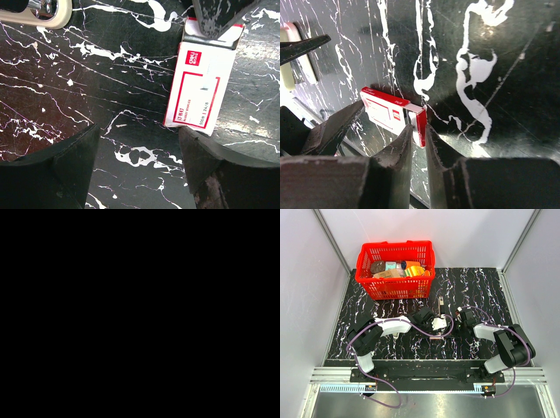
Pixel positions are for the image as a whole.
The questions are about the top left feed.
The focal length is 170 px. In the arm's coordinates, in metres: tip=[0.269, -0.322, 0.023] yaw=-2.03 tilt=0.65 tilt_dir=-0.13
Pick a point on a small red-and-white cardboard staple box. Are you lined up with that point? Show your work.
Small red-and-white cardboard staple box: pixel (198, 93)
Spot straight below the gripper: (141, 123)
Gap right in the picture ~ 0.048 m
Gap up in the picture ~ 0.034 m
Picture right, in the arm's axes = (cos(yaw), sin(yaw)) = (cos(-2.03), sin(-2.03)) = (-0.443, -0.896)
Picture up, in the arm's axes = (-sin(yaw), cos(yaw)) = (0.896, -0.443)
Move = gap right * picture right + gap up * picture up = 0.048 * (-0.443, -0.896) + 0.034 * (0.896, -0.443) = (0.009, -0.058) m
Goal = tip + move = (0.269, -0.322) + (0.009, -0.058) = (0.278, -0.380) m
Length of the move = sqrt(0.009**2 + (-0.058)**2) = 0.059 m
Lined up (within 0.02 m)? 0.059 >= 0.02, so no
